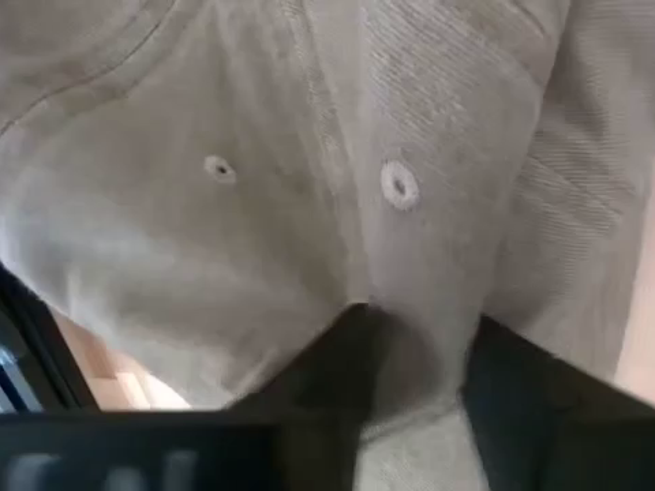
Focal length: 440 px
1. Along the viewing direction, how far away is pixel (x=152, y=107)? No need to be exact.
Approx. 11 centimetres
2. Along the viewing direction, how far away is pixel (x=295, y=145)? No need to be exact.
Approx. 11 centimetres
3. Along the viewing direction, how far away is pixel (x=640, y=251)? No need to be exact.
Approx. 11 centimetres
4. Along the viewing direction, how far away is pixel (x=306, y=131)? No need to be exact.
Approx. 11 centimetres
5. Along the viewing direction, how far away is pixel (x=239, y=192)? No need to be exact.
Approx. 12 centimetres
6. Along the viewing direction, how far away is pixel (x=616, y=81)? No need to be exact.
Approx. 9 centimetres
